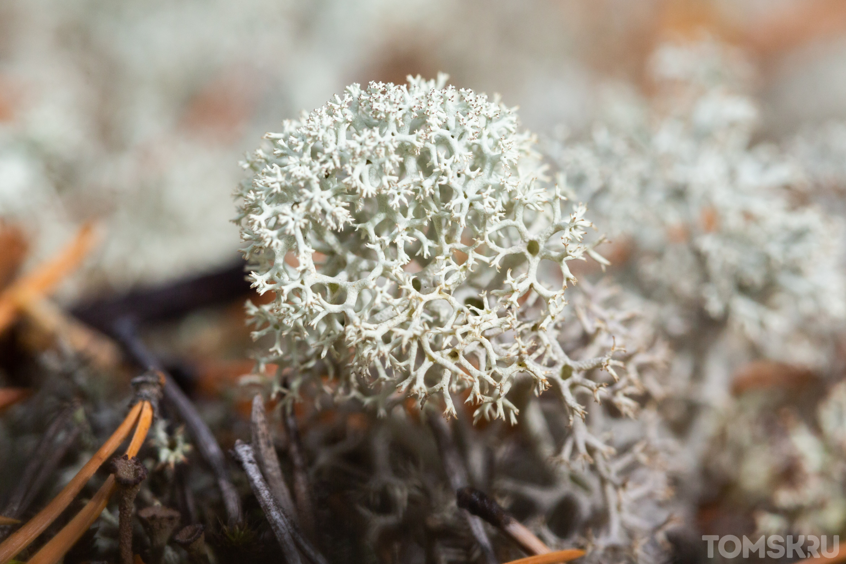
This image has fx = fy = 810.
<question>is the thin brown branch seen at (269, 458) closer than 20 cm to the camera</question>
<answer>yes</answer>
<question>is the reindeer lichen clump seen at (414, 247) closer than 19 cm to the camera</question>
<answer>yes</answer>
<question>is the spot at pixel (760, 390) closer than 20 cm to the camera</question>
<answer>yes</answer>
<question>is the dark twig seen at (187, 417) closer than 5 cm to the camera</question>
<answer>no</answer>
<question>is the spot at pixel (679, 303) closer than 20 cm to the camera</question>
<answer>yes</answer>
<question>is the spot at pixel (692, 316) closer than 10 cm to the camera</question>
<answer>no</answer>
